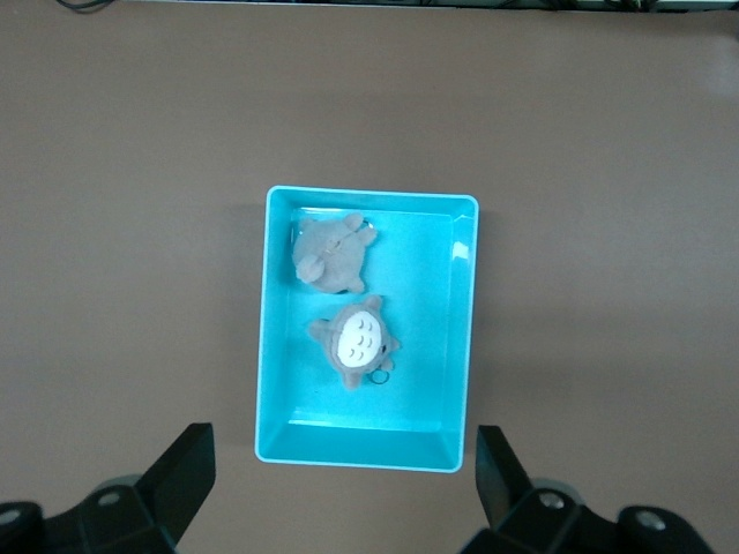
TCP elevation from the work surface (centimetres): 44.4
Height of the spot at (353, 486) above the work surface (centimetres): 0.0
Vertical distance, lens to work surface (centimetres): 60.7
